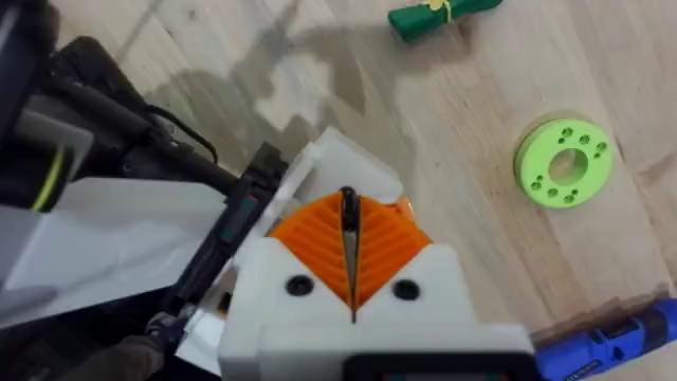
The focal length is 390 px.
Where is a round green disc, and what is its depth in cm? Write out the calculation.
Position in the image: (565, 138)
Edges: (514, 163), (611, 163)
Apparent size = 611 - 514 = 97 px
True size ~ 9.1 cm
Depth = focal length * true size / apparent size = 390 * 9.1 / 97 = 36.6 cm
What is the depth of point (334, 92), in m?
0.37
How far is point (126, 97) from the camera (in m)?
0.36
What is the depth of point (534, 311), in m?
0.45
